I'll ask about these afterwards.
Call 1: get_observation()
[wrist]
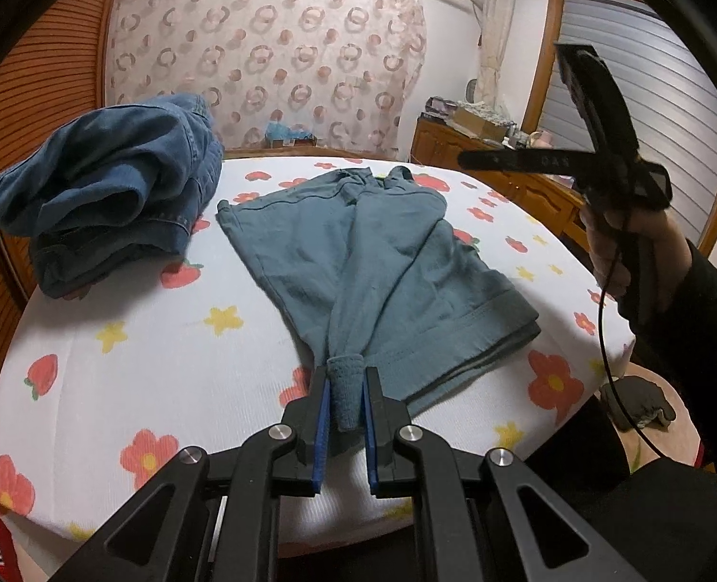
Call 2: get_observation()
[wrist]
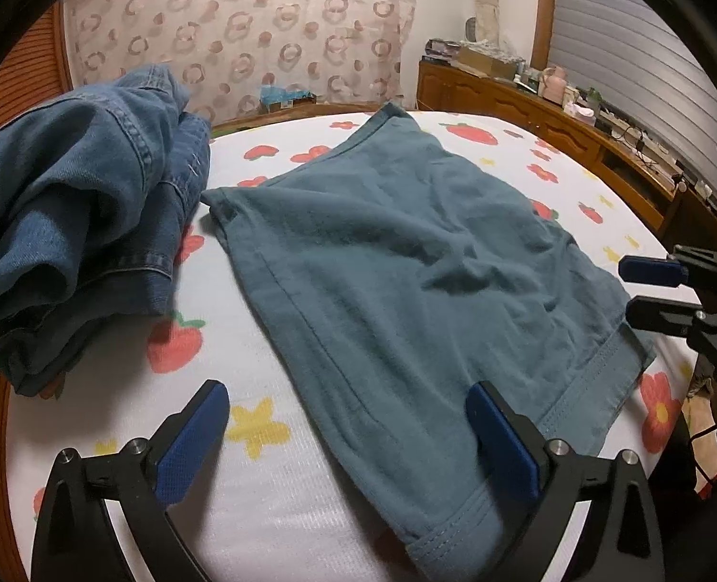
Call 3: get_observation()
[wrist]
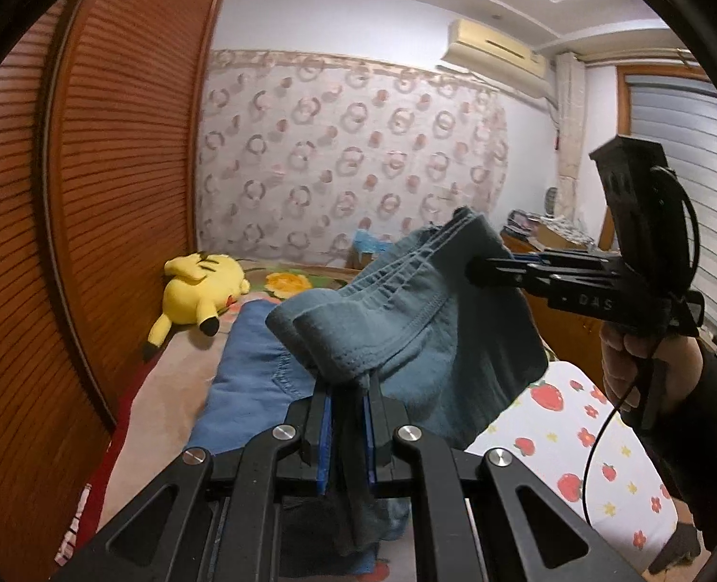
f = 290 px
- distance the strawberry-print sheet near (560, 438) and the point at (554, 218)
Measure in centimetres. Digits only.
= 194.9
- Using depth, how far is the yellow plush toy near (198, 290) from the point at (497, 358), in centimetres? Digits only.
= 82.8
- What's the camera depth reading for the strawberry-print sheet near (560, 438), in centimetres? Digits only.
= 31.3
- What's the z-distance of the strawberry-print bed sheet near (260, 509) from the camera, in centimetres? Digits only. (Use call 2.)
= 7.8
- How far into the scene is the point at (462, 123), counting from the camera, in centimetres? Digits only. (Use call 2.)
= 36.2
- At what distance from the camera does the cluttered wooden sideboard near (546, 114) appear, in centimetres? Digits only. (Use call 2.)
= 101.3
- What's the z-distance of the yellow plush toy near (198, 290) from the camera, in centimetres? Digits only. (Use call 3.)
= 78.5
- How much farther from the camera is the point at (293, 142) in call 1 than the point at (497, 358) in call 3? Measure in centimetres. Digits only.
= 152.9
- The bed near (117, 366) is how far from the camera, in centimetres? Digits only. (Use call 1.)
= 12.0
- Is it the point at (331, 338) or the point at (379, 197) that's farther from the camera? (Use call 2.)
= point at (379, 197)
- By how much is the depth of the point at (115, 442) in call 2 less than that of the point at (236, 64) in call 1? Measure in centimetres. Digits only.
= 127.8
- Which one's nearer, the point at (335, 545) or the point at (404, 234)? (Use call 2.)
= point at (335, 545)
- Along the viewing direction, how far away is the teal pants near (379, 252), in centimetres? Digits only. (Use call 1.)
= 21.9
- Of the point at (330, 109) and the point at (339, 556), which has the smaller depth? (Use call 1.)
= point at (339, 556)
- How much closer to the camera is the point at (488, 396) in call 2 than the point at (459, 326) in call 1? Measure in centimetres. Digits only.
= 8.9
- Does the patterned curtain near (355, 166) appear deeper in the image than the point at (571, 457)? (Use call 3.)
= yes
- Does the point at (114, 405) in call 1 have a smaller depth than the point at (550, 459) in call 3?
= yes
